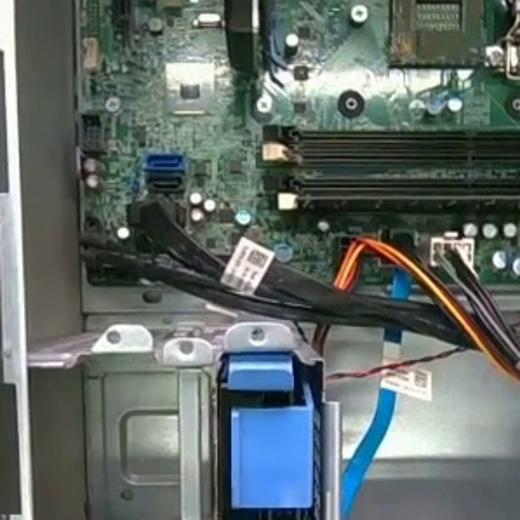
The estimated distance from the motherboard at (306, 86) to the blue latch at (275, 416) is 18.7 cm.
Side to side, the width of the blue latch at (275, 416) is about 2.2 cm.
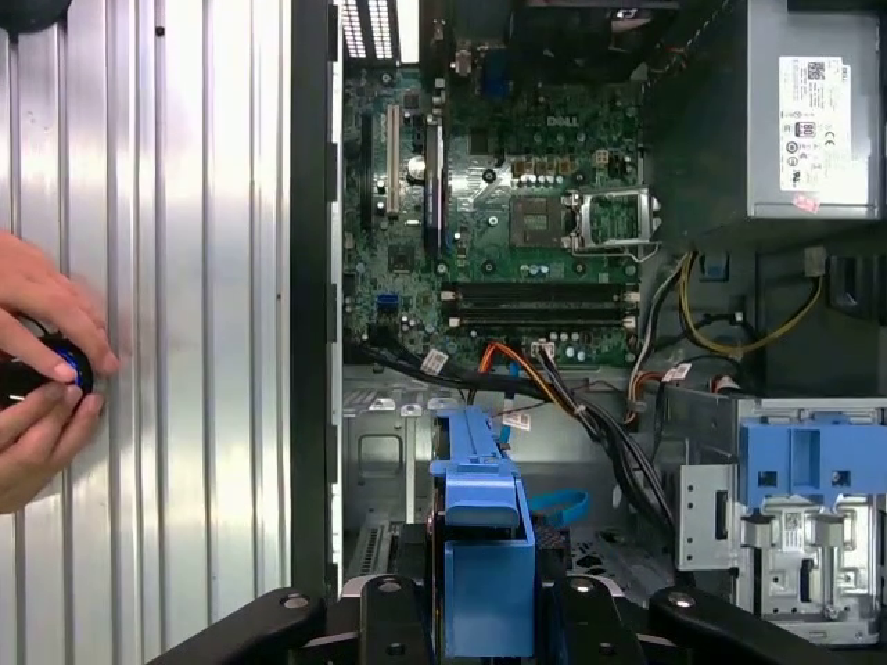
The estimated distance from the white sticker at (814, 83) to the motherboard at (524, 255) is 21.6 cm.
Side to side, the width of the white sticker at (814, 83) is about 4.1 cm.
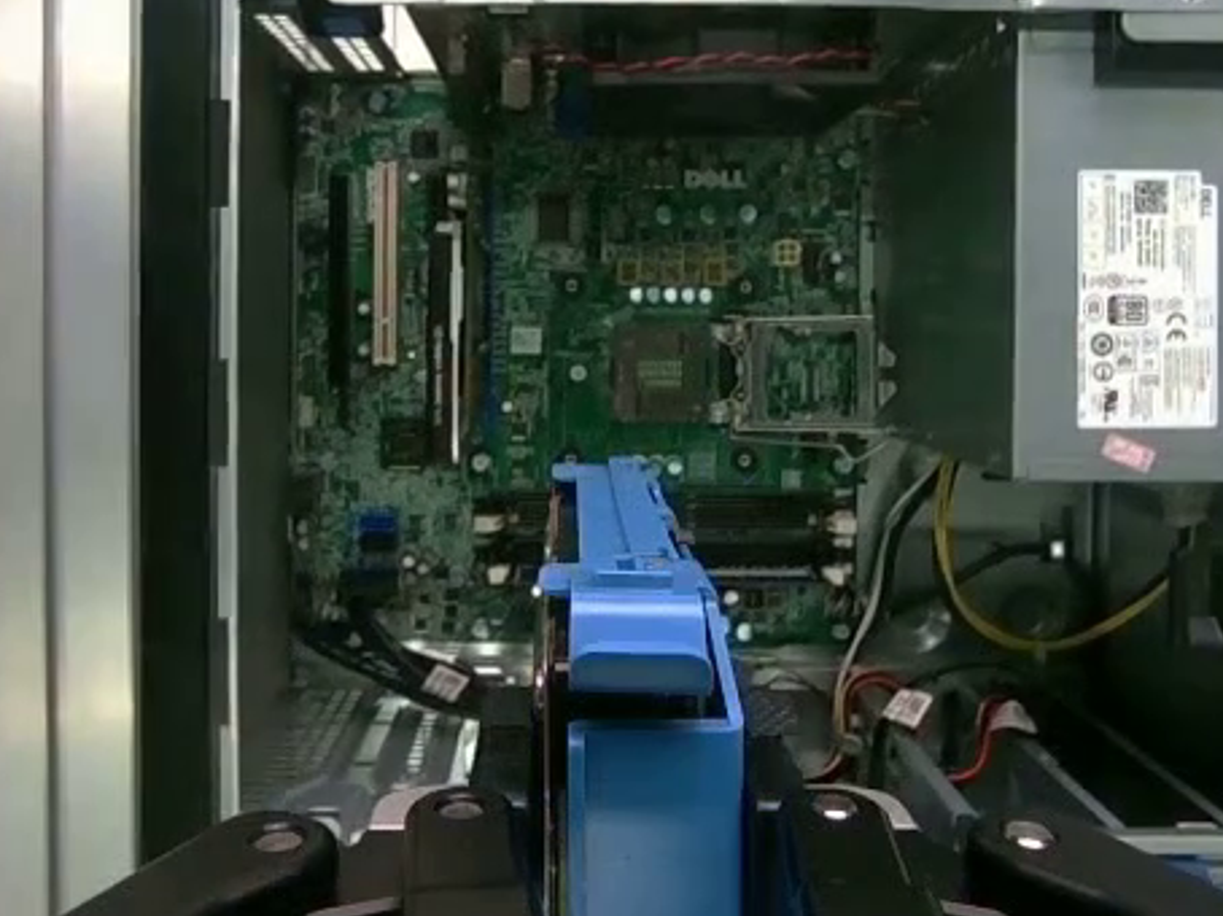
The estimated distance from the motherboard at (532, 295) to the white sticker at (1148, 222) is 23.7 cm.
